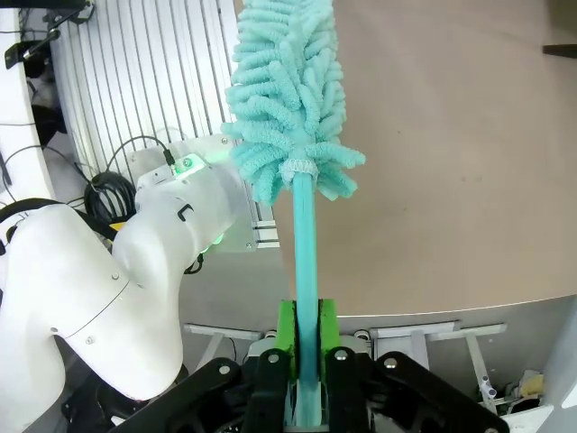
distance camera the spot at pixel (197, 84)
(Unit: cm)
49.2 cm
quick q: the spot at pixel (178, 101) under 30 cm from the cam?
Nope
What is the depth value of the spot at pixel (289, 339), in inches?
4.4 in
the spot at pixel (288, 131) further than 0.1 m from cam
Yep
